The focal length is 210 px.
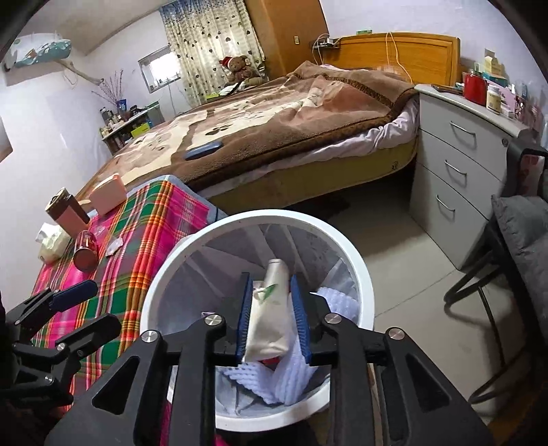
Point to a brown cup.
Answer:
(66, 213)

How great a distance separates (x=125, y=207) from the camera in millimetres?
409

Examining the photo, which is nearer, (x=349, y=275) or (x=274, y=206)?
(x=349, y=275)

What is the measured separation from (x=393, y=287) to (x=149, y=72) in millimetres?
3061

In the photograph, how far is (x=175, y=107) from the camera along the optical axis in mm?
2142

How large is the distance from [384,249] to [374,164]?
0.323 meters

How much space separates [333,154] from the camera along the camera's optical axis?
22.68 inches

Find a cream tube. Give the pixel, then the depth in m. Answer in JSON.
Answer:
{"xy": [269, 308], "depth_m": 0.166}

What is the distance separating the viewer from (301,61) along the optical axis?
145.0 centimetres

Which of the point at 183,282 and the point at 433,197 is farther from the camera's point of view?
the point at 433,197

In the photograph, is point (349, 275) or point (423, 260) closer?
point (349, 275)

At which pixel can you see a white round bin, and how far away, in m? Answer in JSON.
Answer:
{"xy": [363, 274], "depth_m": 0.165}

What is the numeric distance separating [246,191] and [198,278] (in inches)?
15.41

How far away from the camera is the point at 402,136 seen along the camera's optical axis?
0.549m

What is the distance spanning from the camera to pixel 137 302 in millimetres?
213

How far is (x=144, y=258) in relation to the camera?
0.879ft

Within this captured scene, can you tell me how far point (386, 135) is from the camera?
1.804ft

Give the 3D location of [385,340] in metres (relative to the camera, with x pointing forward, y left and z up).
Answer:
(0.062, -0.044, -0.042)

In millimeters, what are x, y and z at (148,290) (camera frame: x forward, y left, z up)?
(216, 143, -74)

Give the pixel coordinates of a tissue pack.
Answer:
(51, 240)

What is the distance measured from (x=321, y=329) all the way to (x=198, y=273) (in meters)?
0.224
